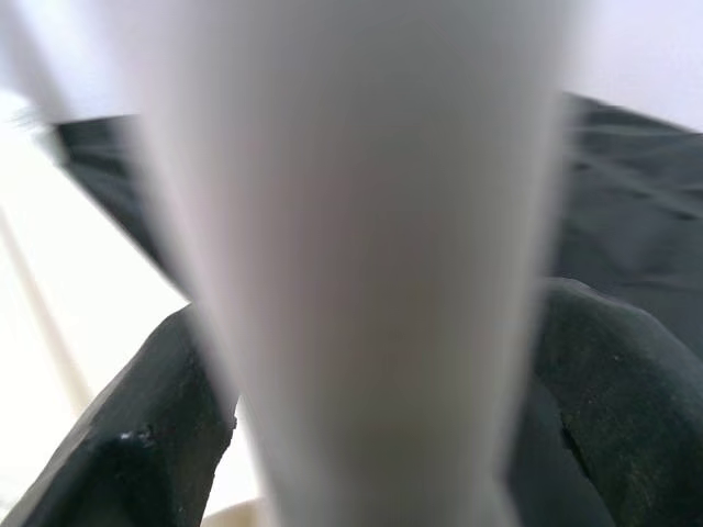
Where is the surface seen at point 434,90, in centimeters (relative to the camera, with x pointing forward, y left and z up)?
(6.9, -1.3, 2.6)

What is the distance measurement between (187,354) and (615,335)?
0.065 m

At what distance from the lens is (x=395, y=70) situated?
66 mm

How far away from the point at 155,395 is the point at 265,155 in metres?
0.038

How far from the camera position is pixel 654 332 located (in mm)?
65

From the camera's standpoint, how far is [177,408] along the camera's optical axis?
64 mm

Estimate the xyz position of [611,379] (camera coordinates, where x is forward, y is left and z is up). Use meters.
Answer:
(0.067, -0.039, -0.018)

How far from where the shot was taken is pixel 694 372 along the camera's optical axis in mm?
59

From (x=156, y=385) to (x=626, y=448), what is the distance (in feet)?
0.223

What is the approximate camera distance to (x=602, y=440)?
69 millimetres

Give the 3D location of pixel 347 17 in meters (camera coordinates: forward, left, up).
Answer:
(0.066, 0.001, 0.036)

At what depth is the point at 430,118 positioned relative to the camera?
0.218 ft

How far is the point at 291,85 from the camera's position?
2.67 inches

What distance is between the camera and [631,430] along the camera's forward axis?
0.063m

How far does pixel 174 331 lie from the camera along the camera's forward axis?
69 mm

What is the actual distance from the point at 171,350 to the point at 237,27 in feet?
0.185

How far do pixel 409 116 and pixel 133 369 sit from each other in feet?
0.179
